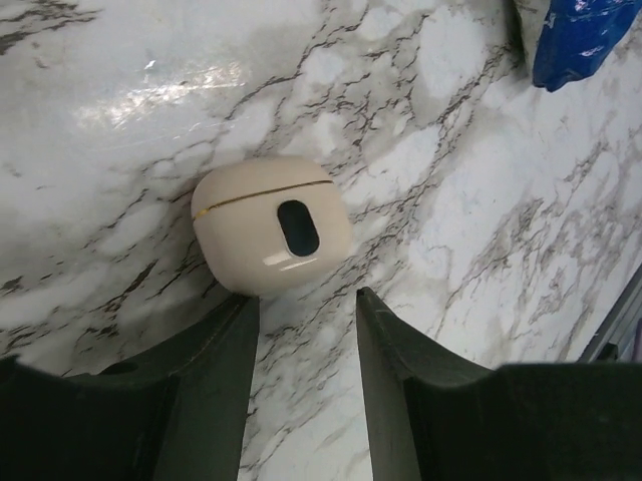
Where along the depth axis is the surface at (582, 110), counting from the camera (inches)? 12.9 inches
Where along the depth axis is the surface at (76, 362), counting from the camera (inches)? 4.7 inches
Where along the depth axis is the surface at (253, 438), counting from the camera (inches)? 6.5 inches
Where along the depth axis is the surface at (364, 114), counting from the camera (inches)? 7.0 inches
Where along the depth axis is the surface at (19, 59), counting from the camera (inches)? 3.9 inches
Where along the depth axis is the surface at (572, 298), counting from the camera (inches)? 14.8 inches
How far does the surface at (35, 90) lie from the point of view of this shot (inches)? 4.1 inches
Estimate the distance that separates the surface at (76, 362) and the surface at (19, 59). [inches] 3.4 inches
